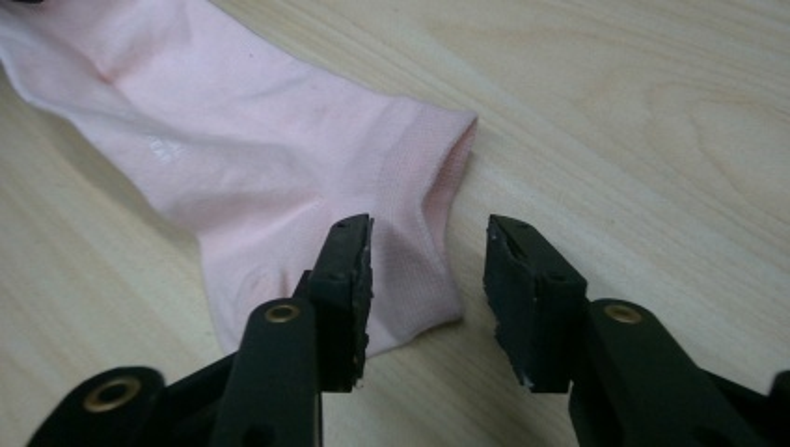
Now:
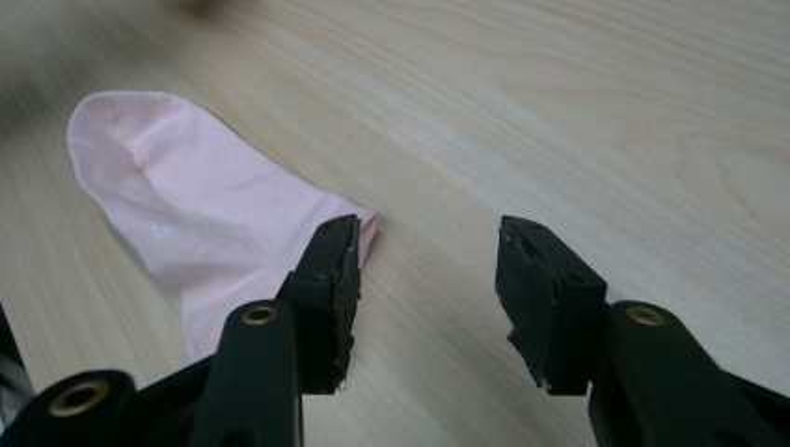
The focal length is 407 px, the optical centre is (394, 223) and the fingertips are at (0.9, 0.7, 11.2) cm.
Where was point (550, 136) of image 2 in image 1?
[492, 93]
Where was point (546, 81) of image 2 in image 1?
[485, 20]
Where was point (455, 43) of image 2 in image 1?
out of view
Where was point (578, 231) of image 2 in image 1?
[531, 215]
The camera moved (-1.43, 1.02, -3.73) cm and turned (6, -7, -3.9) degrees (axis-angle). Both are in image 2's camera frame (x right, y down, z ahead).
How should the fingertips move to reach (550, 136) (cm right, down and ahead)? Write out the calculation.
Match in image 1: (492, 93)
Lens distortion: small
With the camera's turn undone = (492, 93) rotated by (-6, 7, 3.9) degrees = (550, 143)
Disparity in y = 143 − 136 = 7 px, too small to triangulate
Depth by eye ≈ 17.0 cm
Right of the camera = (x − centre x) × depth ÷ focal length = (550 − 394) × 17.0 ÷ 407 = 6.5 cm
Down from the camera = (y − centre y) × depth ÷ focal length = (136 − 223) × 17.0 ÷ 407 = -3.6 cm
From the fingertips = (right, down, depth) − fingertips = (6.5, -3.6, 17.0) − (0.9, 0.7, 11.2) = (5.6, -4.3, 5.8) cm
Between the fingers? no
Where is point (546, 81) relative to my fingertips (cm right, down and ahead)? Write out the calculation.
Match in image 1: (485, 20)
Lens distortion: small
With the camera's turn undone = (485, 20) rotated by (-6, 7, 3.9) degrees = (546, 73)
Disparity in y = 73 − 81 = -8 px, too small to triangulate
Depth by eye ≈ 18.2 cm
Right of the camera = (x − centre x) × depth ÷ focal length = (546 − 394) × 18.2 ÷ 407 = 6.8 cm
Down from the camera = (y − centre y) × depth ÷ focal length = (81 − 223) × 18.2 ÷ 407 = -6.3 cm
From the fingertips = (right, down, depth) − fingertips = (6.8, -6.3, 18.2) − (0.9, 0.7, 11.2) = (5.9, -7.0, 7.0) cm
Between the fingers? no
